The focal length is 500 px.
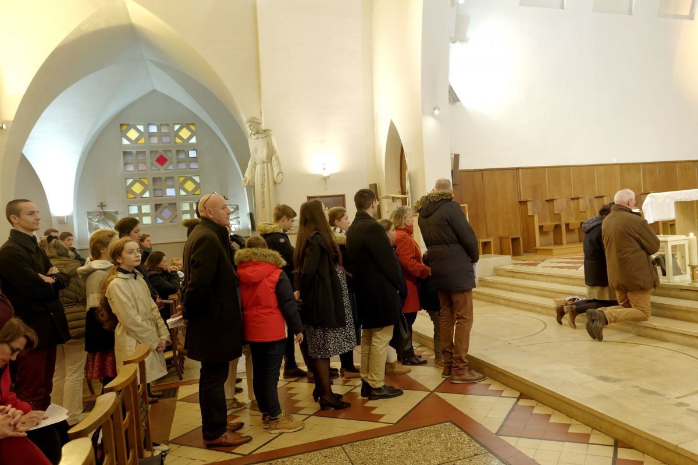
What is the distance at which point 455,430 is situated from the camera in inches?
122

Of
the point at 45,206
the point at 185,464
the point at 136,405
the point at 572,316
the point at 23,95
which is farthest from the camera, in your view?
the point at 45,206

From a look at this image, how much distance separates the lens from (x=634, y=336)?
15.3 feet

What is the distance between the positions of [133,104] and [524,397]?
575 inches

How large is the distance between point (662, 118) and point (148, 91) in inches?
546

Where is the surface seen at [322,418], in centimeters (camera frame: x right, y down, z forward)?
(-18, 128, 346)

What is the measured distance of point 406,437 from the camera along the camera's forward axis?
9.99 feet

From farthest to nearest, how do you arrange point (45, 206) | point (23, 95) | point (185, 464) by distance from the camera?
1. point (45, 206)
2. point (23, 95)
3. point (185, 464)

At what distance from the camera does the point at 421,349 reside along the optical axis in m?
5.24

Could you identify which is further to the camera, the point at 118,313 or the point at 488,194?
the point at 488,194

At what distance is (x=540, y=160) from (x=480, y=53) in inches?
106

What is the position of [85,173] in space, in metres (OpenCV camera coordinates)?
(-7.63, -1.70, 14.47)

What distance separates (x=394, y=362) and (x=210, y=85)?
30.6 feet

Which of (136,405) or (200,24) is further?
(200,24)

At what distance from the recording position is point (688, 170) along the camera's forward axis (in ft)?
39.7

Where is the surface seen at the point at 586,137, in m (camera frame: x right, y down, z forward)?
(5.42, -2.18, 11.41)

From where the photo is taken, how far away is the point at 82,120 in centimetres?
1337

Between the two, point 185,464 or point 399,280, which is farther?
point 399,280

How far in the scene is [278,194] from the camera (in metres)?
10.2

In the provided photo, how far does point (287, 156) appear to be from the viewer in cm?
1038

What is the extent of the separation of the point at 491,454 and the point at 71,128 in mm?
13971

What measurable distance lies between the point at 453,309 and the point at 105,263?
2642 millimetres

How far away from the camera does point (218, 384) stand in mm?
3061
